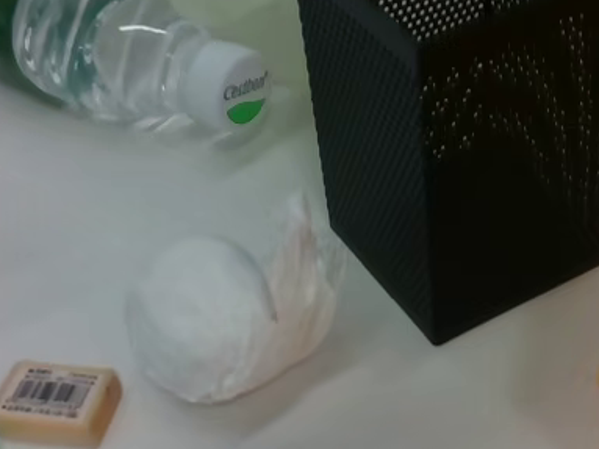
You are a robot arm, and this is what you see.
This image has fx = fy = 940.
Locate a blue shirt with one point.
I can't tell, because I don't see any blue shirt.

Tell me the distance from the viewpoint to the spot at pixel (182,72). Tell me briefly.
The estimated depth of the spot at pixel (182,72) from the camera is 0.360m.

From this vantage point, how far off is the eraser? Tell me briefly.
The distance between the lens and the eraser is 0.284m.

